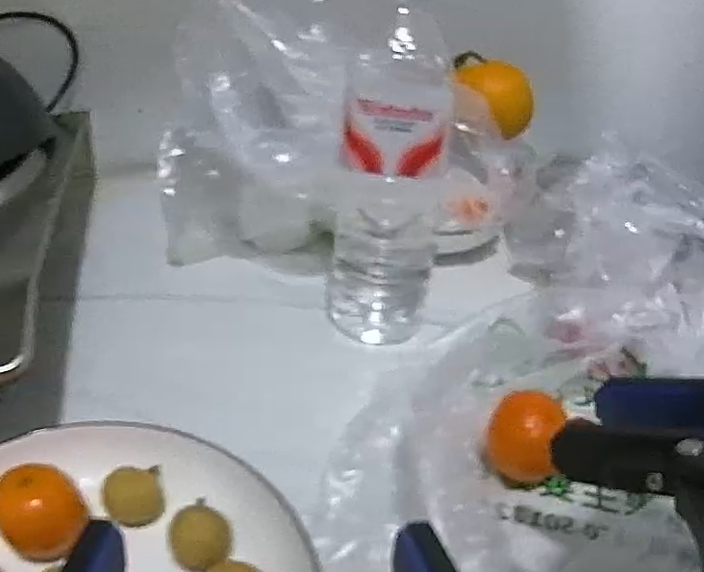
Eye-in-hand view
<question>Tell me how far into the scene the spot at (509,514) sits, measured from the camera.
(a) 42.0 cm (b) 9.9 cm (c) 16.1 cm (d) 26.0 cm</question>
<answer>(d) 26.0 cm</answer>
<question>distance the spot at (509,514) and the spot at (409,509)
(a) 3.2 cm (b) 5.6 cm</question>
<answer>(b) 5.6 cm</answer>
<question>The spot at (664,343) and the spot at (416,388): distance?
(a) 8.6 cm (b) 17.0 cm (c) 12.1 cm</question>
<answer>(b) 17.0 cm</answer>
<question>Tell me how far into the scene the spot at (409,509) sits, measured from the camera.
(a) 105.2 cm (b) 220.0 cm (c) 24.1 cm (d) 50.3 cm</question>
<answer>(c) 24.1 cm</answer>
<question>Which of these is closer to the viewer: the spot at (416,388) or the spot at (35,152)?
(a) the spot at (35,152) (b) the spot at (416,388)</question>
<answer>(b) the spot at (416,388)</answer>
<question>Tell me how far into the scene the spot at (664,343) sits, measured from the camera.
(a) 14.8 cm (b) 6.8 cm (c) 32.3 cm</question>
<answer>(c) 32.3 cm</answer>
